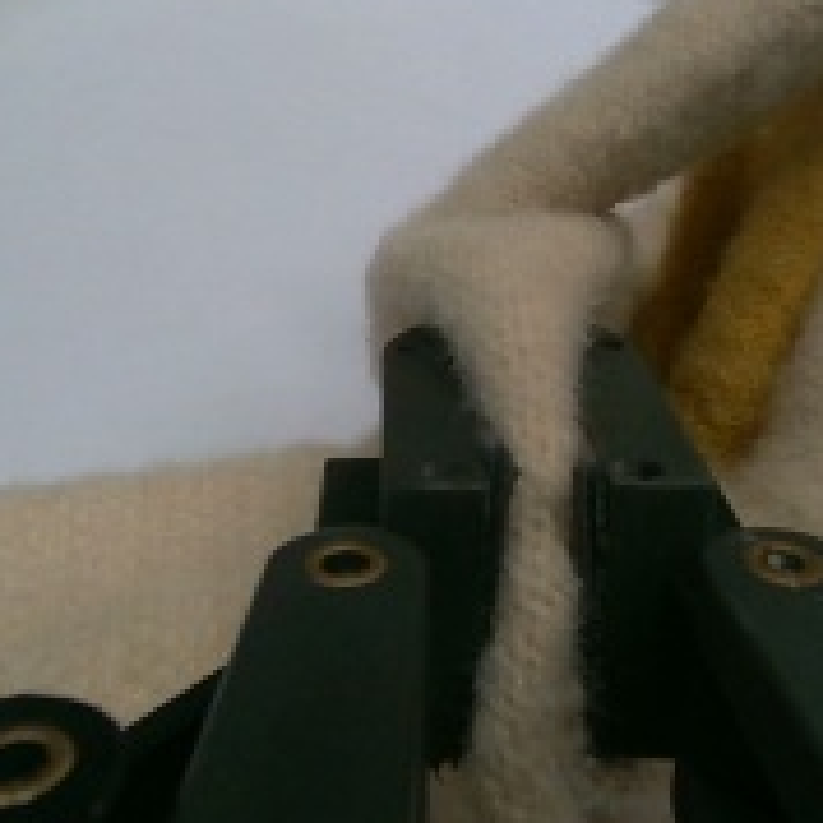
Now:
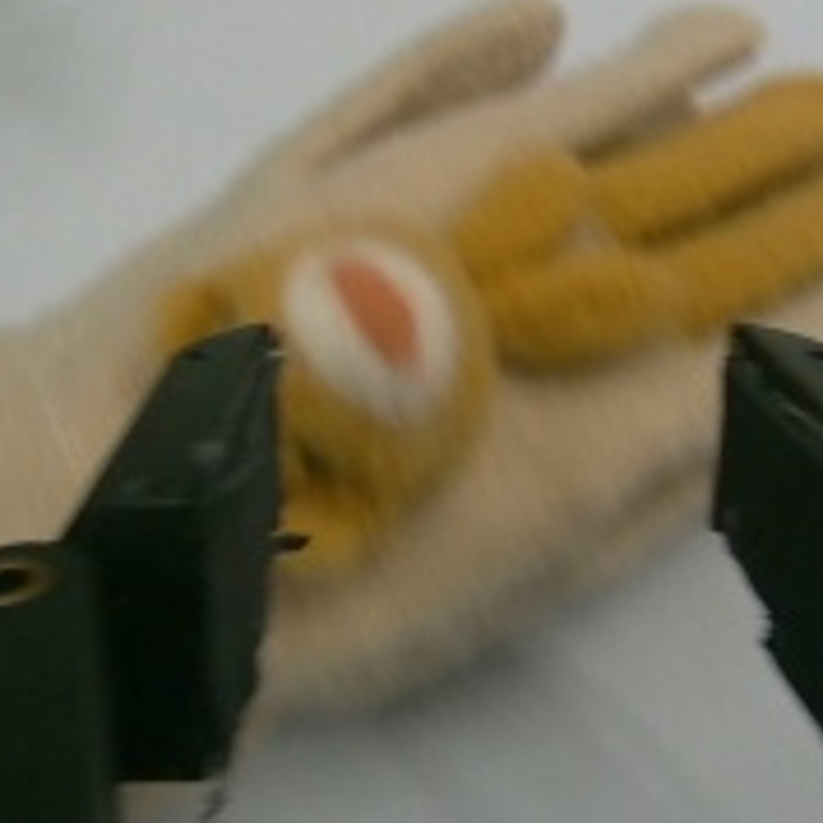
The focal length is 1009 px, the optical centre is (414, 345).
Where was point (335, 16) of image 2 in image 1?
[136, 142]
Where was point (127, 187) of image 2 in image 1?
out of view
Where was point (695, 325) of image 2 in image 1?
hidden
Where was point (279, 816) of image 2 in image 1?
out of view
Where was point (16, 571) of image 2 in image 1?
on the gripper
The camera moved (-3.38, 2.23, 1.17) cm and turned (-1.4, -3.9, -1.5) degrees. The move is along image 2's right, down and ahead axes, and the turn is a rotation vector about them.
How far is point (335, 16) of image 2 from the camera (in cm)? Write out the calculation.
In image 1: (136, 142)
Lens distortion: small
With the camera's turn undone = (136, 142) rotated by (1.4, 3.9, 1.5) degrees = (213, 113)
Parallax in x = 213 − 335 = -122 px
Pixels from centre = 213 − 414 = -201 px
Depth = (focal length × move right − pixels from centre × move ahead) ÷ parallax = (1009 × (-3.38) − (-201) × 1.17) ÷ (-122) = (-3410.42 − (-235.17)) ÷ (-122) = -3175.25 ÷ (-122) = 26.0 cm
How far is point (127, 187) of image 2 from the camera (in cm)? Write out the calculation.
In image 1: out of view, so can't triangulate
Depth ≈ 22.7 cm
